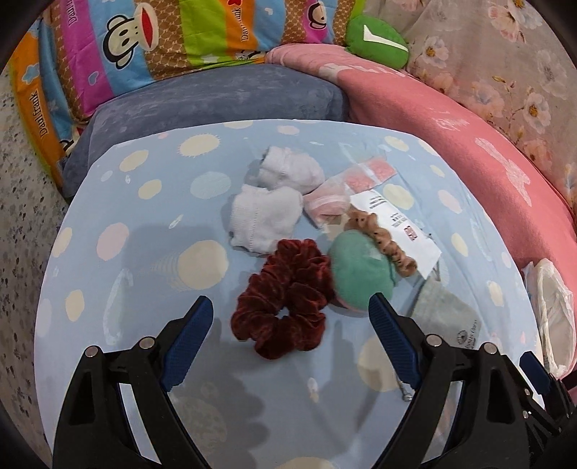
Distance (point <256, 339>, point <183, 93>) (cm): 60
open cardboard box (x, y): Not in frame.
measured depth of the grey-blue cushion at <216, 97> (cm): 42
